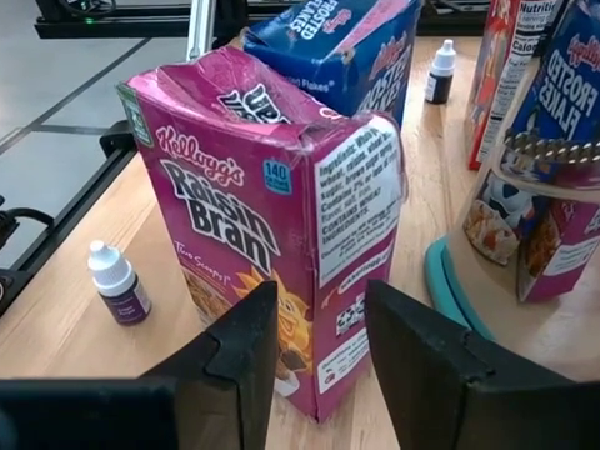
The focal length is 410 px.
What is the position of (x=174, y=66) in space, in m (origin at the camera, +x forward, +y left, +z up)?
(0.118, 0.037, 0.047)

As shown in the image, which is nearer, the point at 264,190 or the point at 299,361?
the point at 264,190

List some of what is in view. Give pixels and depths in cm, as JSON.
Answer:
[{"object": "pink box", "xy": [279, 225], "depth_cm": 10.0}]

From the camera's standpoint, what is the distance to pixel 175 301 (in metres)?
0.209

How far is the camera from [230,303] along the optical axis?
0.477 feet

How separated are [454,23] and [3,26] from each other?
4.367 metres

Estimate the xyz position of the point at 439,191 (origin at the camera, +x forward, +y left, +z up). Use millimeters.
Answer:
(263, -89, 21)

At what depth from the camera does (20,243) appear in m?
0.247

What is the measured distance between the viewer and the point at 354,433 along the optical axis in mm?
160

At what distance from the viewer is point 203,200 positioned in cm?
11.6

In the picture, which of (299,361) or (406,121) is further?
(406,121)

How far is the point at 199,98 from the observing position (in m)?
0.110

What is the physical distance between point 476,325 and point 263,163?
0.126 m

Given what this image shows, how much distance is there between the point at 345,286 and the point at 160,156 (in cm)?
6.6

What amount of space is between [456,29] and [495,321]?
0.390 m

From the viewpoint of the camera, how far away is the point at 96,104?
2265mm

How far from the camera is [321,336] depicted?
127mm

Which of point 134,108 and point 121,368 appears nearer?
point 134,108
